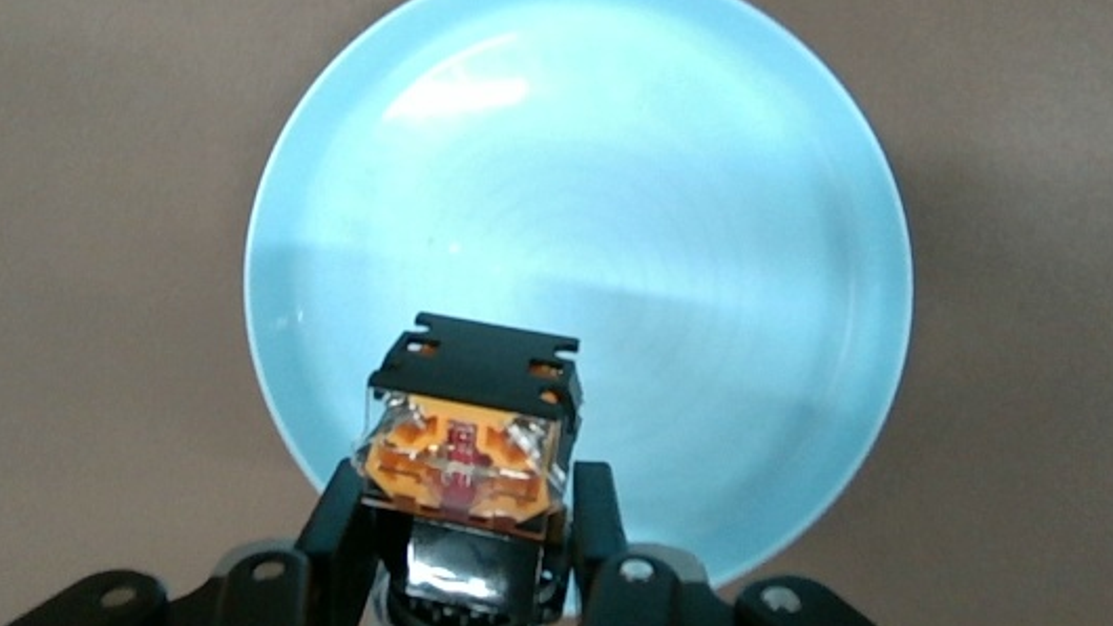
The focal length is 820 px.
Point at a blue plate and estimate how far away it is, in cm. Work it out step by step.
Position in the image: (589, 150)
Edges: (264, 172), (907, 329)
Apparent span = √((907 − 264)² + (329 − 172)²) = 662 px
True span ≈ 18.4 cm
Distance from the camera = focal length × true span / apparent span = 820 × 18.4 / 662 = 22.8 cm
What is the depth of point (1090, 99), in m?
0.226
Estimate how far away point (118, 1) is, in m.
0.246
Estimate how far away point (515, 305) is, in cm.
24.1
